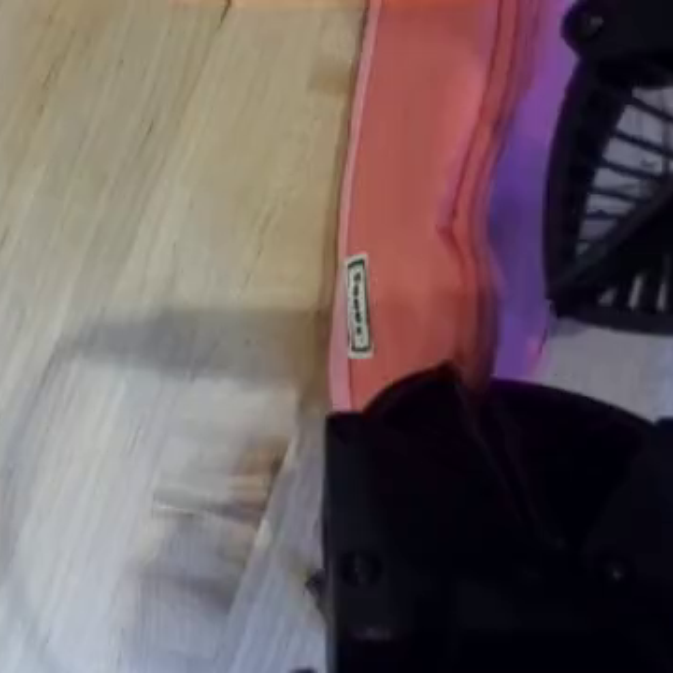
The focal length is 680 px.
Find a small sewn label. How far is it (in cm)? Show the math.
Pixel: (357, 262)
Edges: (356, 255), (361, 357)
Size in pixels = sqrt((361 - 356)**2 + (357 - 255)**2) = 102 px
Physical size ~ 3.5 cm
Depth = focal length * physical size / size in pixels = 680 * 3.5 / 102 = 23.3 cm
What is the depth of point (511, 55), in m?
0.212
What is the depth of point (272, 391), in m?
0.284
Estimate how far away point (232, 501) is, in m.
0.280
